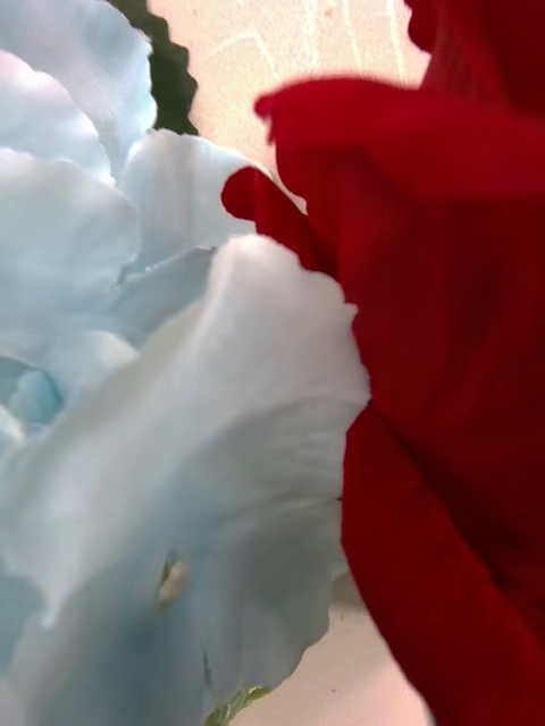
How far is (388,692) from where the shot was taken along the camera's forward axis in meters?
0.112

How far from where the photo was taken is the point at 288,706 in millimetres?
112

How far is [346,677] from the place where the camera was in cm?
11.0
